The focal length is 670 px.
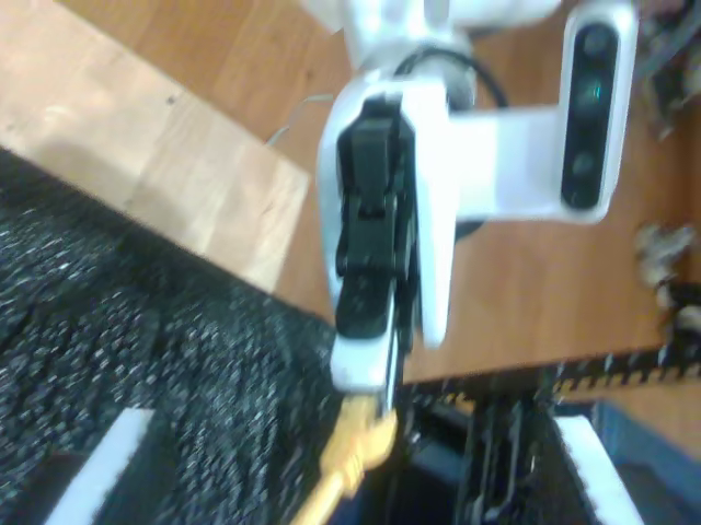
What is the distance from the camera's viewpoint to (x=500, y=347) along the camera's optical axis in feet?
8.137

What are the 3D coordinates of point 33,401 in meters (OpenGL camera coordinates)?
(-0.222, -0.097, -0.460)

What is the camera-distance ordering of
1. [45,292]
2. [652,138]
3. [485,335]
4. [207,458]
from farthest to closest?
[652,138], [485,335], [207,458], [45,292]

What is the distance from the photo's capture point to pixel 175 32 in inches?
74.96

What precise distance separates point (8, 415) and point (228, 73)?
168.8 centimetres

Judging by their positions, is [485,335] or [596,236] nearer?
[485,335]

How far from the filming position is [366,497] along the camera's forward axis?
0.681 m

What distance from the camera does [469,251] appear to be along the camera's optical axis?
97.60 inches

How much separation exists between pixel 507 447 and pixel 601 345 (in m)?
2.558

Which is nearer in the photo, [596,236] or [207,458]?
[207,458]

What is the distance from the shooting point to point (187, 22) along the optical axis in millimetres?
1937

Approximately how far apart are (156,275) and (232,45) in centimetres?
164.8

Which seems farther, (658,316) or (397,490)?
(658,316)

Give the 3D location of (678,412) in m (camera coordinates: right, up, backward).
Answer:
(1.612, -0.771, -3.388)

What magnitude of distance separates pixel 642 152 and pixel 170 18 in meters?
2.658

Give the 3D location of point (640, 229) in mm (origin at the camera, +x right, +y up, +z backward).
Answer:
(1432, 158, -3416)

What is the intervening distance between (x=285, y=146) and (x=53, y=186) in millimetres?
1616

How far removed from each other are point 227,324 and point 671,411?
130.76 inches

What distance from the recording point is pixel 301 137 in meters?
2.136

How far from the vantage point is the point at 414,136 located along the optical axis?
30.7 centimetres

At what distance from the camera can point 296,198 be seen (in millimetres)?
797

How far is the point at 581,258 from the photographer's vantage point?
9.806 ft

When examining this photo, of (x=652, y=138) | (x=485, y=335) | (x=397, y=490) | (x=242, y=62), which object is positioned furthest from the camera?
(x=652, y=138)
